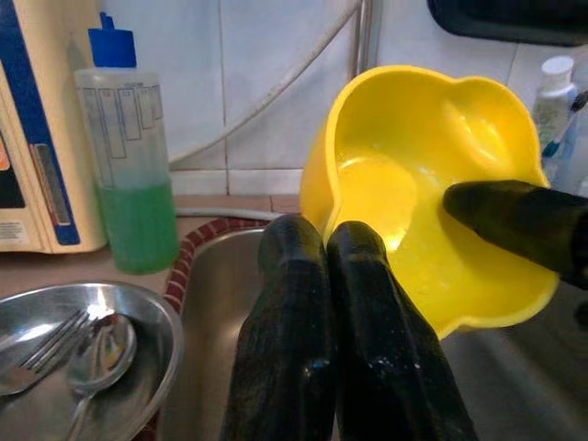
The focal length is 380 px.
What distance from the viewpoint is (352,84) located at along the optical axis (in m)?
0.141

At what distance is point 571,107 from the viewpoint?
40.4cm

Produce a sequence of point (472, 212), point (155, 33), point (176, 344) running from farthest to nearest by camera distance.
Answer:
point (155, 33), point (176, 344), point (472, 212)

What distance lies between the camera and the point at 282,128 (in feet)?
1.586

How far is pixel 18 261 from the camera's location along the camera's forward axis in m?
0.332

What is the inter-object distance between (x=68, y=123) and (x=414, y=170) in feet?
0.838

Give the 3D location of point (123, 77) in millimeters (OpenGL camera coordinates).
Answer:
(-127, 104, -272)

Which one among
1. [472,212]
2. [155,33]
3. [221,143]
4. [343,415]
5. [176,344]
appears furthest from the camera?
[221,143]

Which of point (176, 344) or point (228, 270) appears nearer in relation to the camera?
point (176, 344)

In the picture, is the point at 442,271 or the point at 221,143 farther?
the point at 221,143

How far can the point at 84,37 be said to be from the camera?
0.990ft

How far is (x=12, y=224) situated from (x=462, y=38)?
21.16 inches

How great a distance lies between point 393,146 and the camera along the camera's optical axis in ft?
0.646

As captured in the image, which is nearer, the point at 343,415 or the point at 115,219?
the point at 343,415

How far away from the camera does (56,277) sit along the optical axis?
317mm

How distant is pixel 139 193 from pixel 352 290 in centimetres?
27.4

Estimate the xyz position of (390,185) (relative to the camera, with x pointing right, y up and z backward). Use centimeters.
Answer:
(5.1, 1.8, -19.8)

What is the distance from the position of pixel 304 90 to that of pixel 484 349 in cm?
40.3

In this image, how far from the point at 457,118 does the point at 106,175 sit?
0.843 ft

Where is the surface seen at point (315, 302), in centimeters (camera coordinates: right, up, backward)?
(0.4, -1.5, -6.5)

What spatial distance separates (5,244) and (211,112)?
25.9 centimetres

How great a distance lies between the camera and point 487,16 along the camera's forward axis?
1.416ft

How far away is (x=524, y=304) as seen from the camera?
141 millimetres
